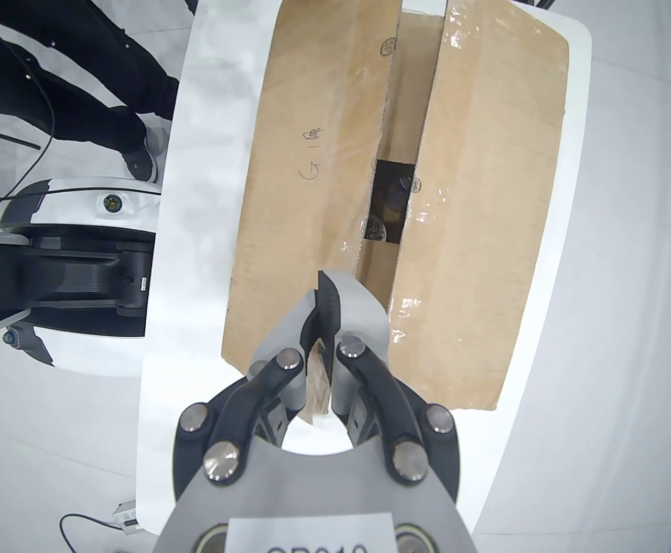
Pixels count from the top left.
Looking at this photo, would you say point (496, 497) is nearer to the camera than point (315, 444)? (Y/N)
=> N
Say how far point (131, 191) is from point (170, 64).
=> Approximately 0.645m
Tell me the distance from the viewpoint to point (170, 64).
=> Approximately 0.865m
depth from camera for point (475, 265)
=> Approximately 0.165m
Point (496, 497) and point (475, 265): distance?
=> Approximately 1.336m
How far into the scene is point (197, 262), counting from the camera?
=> Approximately 0.382m
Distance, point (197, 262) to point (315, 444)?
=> Approximately 0.334m
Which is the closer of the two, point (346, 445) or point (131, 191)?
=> Point (346, 445)
